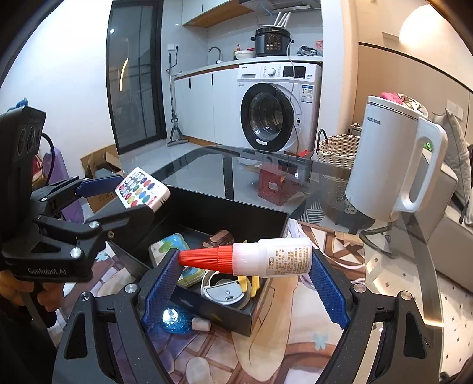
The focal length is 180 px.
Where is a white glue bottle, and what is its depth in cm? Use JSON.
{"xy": [268, 258], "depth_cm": 10.3}
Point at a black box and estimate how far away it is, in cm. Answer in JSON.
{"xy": [194, 215], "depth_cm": 25.1}
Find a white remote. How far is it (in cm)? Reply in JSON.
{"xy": [138, 188], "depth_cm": 15.4}
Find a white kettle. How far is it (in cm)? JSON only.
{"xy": [377, 198], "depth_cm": 28.0}
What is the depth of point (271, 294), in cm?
19.0
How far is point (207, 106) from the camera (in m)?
1.586
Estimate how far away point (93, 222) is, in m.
0.087
